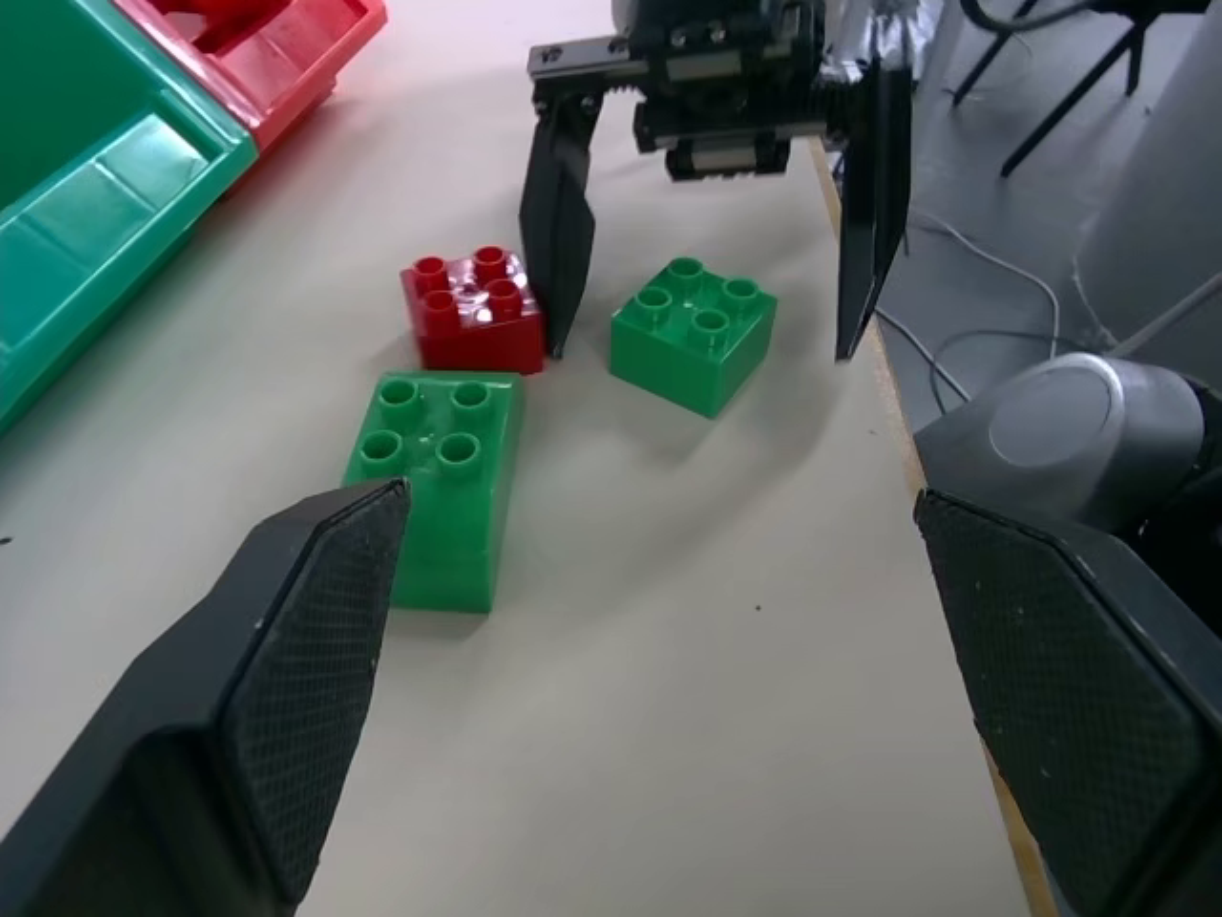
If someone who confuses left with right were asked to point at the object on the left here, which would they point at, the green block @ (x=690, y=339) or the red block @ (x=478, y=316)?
the green block
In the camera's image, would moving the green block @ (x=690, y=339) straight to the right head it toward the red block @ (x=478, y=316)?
no
